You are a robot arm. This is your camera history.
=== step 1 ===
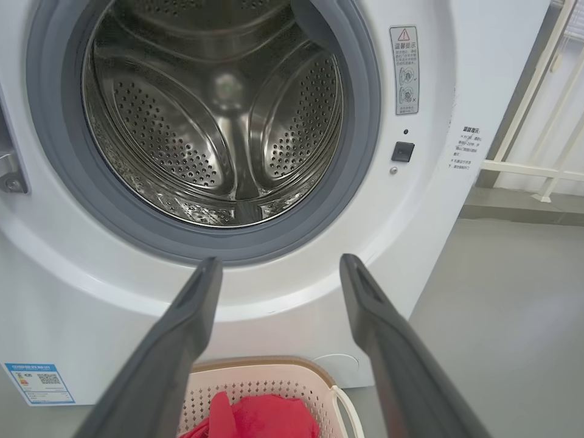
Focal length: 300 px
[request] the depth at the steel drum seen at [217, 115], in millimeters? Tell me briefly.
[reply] I'd say 621 millimeters.
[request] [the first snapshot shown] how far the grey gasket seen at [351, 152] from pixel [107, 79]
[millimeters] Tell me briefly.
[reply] I'd say 517 millimeters.
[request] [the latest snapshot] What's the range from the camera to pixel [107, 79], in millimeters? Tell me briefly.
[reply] Roughly 566 millimeters from the viewpoint.
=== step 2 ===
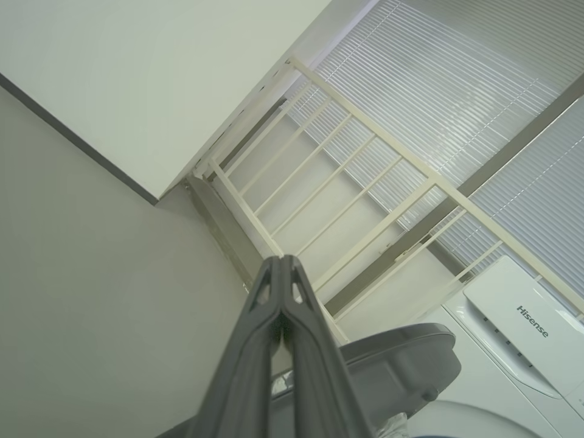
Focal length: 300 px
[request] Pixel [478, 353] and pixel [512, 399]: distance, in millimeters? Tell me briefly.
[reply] Somewhere around 76 millimeters.
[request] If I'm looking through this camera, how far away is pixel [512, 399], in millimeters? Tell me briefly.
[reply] It's roughly 408 millimeters from the lens.
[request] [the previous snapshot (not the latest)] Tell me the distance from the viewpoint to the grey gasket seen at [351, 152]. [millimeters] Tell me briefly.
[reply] 326 millimeters.
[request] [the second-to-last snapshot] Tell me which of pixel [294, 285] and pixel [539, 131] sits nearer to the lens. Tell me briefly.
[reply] Pretty sure it's pixel [294, 285].
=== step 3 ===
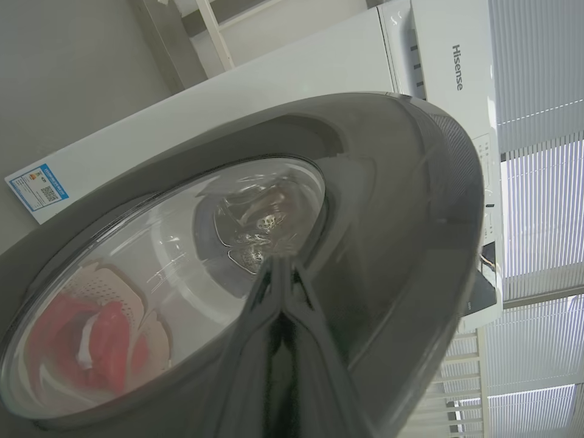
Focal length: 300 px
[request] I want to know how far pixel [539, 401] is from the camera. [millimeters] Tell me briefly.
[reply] It's 2110 millimeters away.
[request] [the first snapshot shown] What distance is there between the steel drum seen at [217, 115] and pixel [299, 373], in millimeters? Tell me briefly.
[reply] Straight line: 511 millimeters.
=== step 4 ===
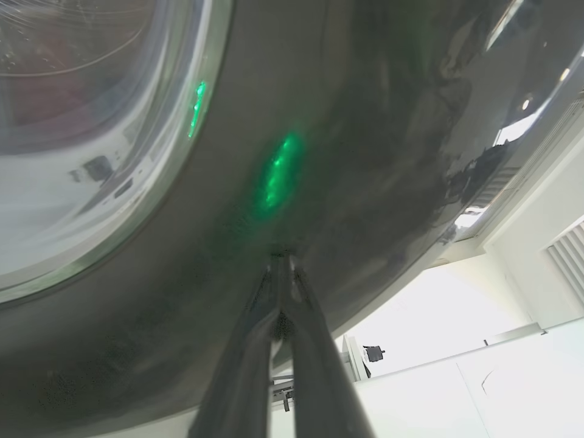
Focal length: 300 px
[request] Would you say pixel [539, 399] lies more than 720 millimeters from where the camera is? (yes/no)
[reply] yes
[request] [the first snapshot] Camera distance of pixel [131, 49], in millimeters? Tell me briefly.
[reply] 544 millimeters or so.
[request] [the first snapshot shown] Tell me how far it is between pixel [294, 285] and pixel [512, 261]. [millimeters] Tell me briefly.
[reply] Close to 1053 millimeters.
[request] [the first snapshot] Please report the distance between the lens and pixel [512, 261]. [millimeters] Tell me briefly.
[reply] About 1072 millimeters.
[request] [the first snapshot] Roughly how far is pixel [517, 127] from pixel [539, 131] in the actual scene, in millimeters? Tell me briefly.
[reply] Roughly 118 millimeters in a straight line.
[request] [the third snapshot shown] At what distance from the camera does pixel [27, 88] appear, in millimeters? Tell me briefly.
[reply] Depth: 646 millimeters.
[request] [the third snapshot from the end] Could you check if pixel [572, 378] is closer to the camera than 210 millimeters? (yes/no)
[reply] no
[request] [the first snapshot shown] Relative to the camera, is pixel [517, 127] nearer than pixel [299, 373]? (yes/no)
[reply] no
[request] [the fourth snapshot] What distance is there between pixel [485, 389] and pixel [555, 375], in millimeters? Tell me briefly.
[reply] About 296 millimeters.
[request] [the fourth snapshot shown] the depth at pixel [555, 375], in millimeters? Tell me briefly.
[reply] It's about 1137 millimeters away.
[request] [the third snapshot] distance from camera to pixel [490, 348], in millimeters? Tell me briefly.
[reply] Looks like 1944 millimeters.
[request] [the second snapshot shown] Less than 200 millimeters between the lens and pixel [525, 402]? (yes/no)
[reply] no
